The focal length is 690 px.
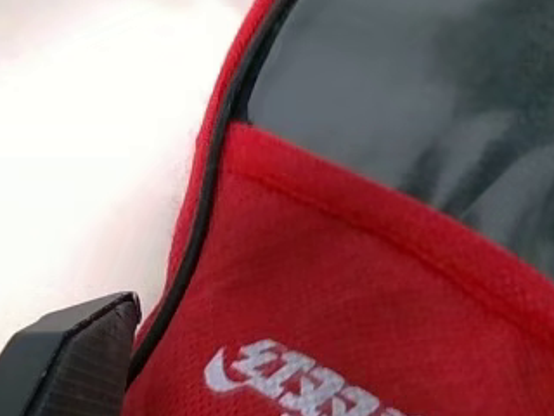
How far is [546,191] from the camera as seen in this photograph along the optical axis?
0.11 m

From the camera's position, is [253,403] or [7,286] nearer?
[253,403]

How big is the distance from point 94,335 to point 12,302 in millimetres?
69

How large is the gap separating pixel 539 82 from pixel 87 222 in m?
0.10

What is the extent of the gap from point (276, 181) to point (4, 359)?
56 mm

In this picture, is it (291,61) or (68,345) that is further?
(291,61)

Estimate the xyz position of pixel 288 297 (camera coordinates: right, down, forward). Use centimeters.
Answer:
(0.2, 1.4, 10.7)

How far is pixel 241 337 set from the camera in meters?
0.10

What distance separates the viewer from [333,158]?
0.403 feet

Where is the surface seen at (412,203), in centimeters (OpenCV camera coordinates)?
(2.1, -0.1, 10.7)

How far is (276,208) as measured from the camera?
0.381 feet

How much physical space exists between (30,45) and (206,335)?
10.9 centimetres

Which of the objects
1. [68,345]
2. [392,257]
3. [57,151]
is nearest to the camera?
[68,345]

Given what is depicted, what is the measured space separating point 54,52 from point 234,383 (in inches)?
4.43

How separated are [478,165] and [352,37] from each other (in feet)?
0.11

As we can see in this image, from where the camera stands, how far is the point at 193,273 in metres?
0.12

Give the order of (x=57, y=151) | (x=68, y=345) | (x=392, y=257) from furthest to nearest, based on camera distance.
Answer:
(x=57, y=151) > (x=392, y=257) > (x=68, y=345)

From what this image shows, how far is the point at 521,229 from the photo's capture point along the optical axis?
0.11 metres

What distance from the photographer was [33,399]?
0.07 meters

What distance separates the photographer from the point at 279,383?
0.10 m

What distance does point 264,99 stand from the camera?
0.13 m

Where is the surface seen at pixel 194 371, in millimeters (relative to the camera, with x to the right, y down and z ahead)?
(-13, 25, 103)
